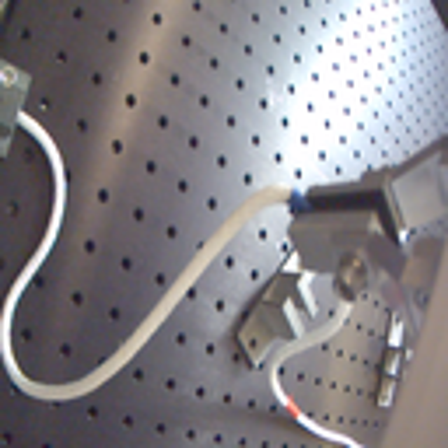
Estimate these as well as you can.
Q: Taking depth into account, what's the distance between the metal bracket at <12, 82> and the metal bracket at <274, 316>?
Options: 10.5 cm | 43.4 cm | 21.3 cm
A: 21.3 cm
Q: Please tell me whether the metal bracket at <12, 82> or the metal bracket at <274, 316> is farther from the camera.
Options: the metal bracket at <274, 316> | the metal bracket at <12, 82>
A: the metal bracket at <274, 316>
